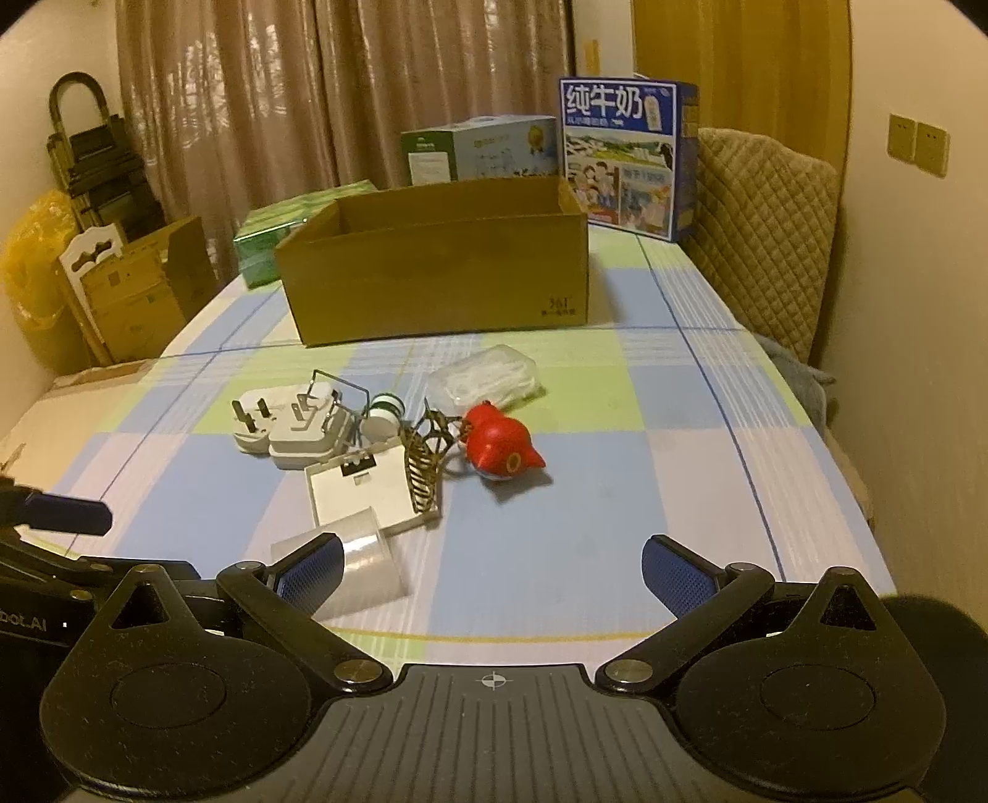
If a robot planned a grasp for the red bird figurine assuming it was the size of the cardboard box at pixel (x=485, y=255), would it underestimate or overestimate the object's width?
Overestimate.
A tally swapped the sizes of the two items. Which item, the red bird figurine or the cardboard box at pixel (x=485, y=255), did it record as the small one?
The cardboard box.
